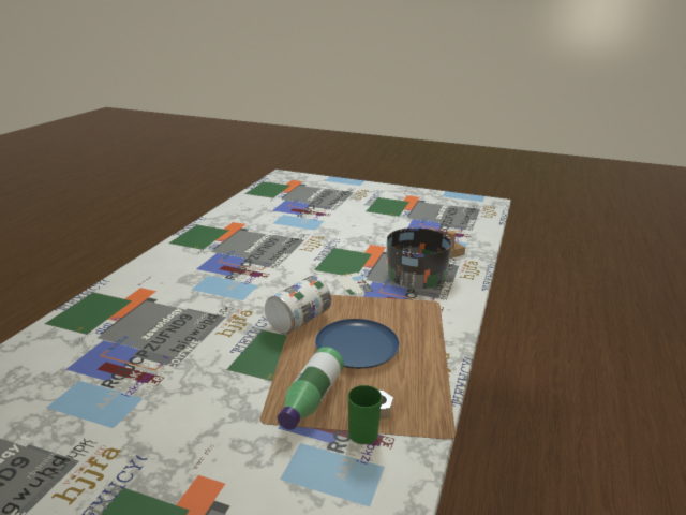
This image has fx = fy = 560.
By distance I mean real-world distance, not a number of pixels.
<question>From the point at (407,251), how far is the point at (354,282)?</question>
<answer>approximately 17 centimetres</answer>
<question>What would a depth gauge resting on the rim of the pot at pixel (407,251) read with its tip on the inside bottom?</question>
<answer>approximately 8 centimetres</answer>
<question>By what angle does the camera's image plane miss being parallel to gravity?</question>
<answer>approximately 26 deg</answer>
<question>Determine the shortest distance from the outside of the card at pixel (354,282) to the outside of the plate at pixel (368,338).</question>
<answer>approximately 11 centimetres</answer>
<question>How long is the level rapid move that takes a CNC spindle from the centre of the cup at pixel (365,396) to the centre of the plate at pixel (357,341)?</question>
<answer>approximately 21 centimetres</answer>
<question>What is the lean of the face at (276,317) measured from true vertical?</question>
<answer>approximately 0 deg</answer>
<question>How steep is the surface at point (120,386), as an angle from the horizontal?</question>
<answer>approximately 0 deg</answer>
